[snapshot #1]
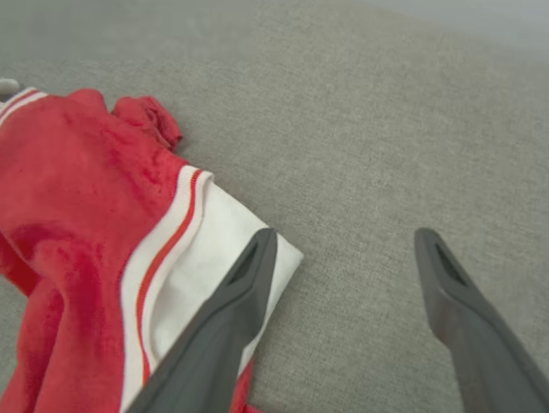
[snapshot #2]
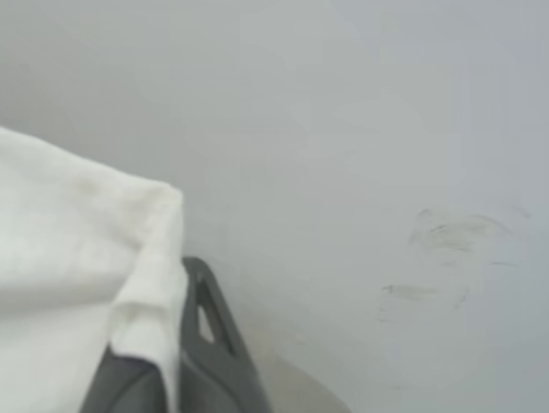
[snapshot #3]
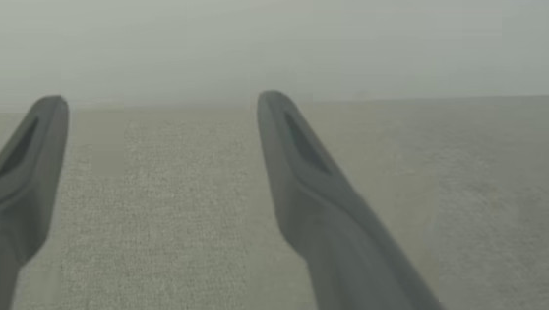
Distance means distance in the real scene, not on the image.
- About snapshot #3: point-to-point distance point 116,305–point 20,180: 21.6 centimetres
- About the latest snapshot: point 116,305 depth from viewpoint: 27.2 centimetres
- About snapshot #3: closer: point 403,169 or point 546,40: point 403,169
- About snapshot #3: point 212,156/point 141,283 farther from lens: point 212,156
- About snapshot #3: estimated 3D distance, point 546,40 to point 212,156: 62.7 centimetres
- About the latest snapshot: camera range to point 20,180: 7.6 centimetres
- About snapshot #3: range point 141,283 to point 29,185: 22.4 centimetres
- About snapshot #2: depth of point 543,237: 56.0 centimetres
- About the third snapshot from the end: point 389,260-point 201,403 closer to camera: point 201,403
